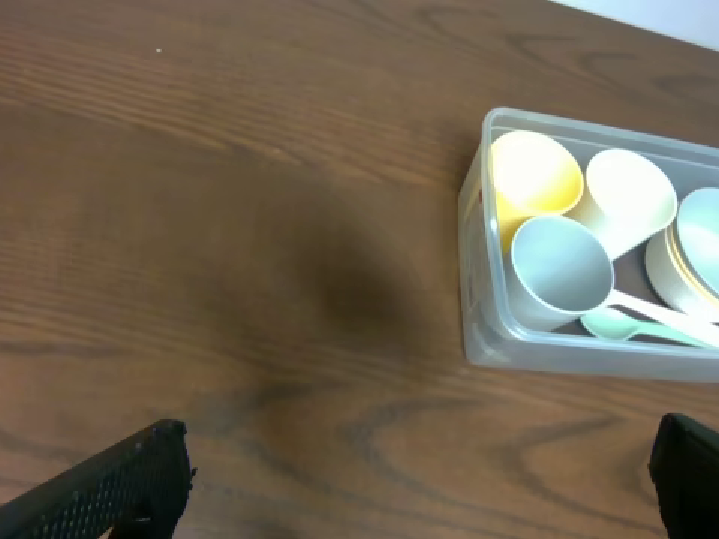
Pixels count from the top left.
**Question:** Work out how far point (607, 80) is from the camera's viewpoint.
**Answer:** About 22 in

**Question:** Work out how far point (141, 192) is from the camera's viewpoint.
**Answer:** About 16 in

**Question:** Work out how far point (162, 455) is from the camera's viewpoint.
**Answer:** About 4 in

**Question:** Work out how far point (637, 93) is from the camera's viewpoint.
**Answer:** About 22 in

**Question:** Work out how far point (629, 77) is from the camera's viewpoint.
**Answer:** About 22 in

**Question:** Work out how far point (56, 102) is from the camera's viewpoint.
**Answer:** About 17 in

